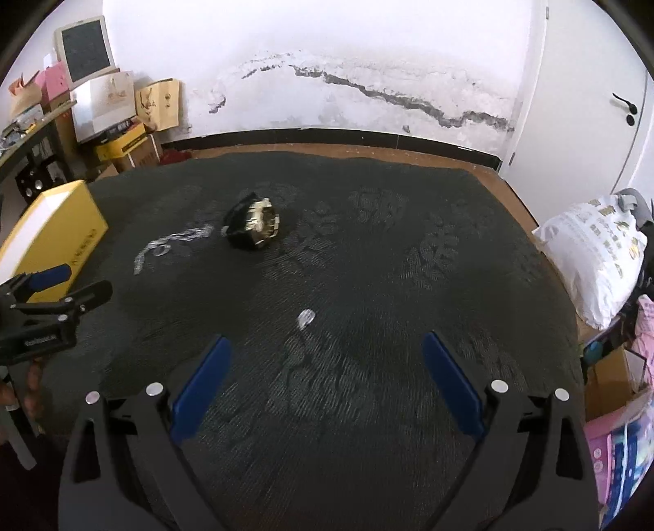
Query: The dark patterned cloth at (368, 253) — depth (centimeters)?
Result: Approximately 28.7 cm
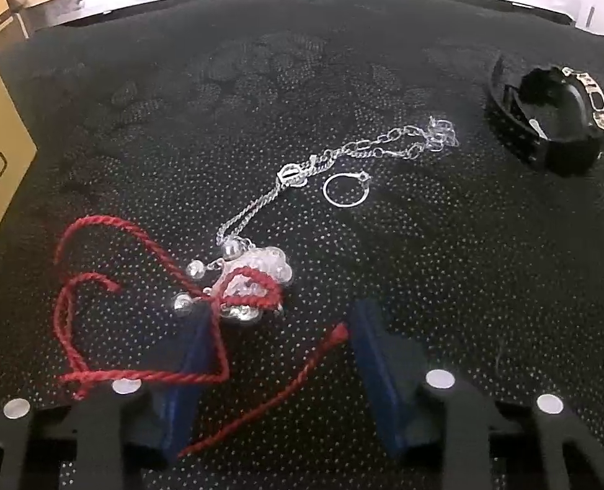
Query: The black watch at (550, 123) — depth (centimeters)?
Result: Approximately 18.2 cm
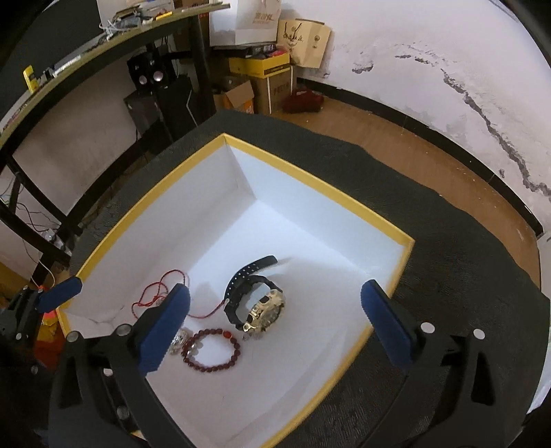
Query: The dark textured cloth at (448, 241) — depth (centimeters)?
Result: Approximately 27.0 cm
